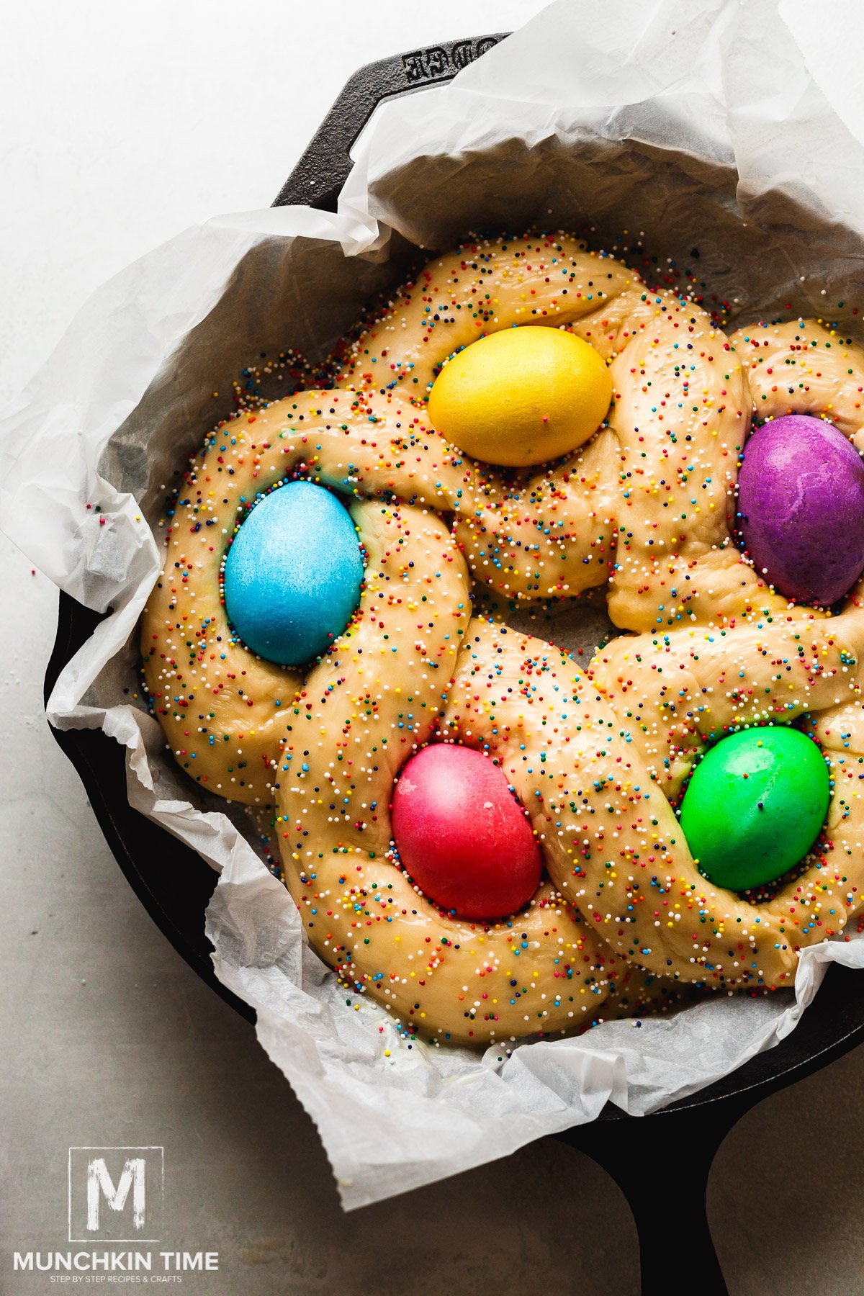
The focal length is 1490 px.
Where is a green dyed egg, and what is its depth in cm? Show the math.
Location: (755, 806)
Edge pixels: (713, 881), (798, 731)
Size in pixels = sqrt((798 - 713)**2 + (881 - 731)**2) = 172 px
Physical size ~ 5.2 cm
Depth = focal length * physical size / size in pixels = 1490 * 5.2 / 172 = 45.0 cm
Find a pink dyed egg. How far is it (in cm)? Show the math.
Location: (464, 834)
Edge pixels: (419, 752), (508, 914)
Size in pixels = sqrt((508 - 419)**2 + (914 - 752)**2) = 185 px
Physical size ~ 5.6 cm
Depth = focal length * physical size / size in pixels = 1490 * 5.6 / 185 = 45.1 cm
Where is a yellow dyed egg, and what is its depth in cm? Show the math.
Location: (521, 395)
Edge pixels: (429, 412), (610, 380)
Size in pixels = sqrt((610 - 429)**2 + (412 - 380)**2) = 184 px
Physical size ~ 5.7 cm
Depth = focal length * physical size / size in pixels = 1490 * 5.7 / 184 = 46.2 cm
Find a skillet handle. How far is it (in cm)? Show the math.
Location: (359, 110)
Edge pixels: (273, 204), (504, 32)
Size in pixels = sqrt((504 - 273)**2 + (204 - 32)**2) = 288 px
Physical size ~ 8.8 cm
Depth = focal length * physical size / size in pixels = 1490 * 8.8 / 288 = 45.5 cm
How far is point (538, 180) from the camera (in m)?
0.480
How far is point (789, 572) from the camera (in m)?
0.464
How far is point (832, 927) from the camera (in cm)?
45.6
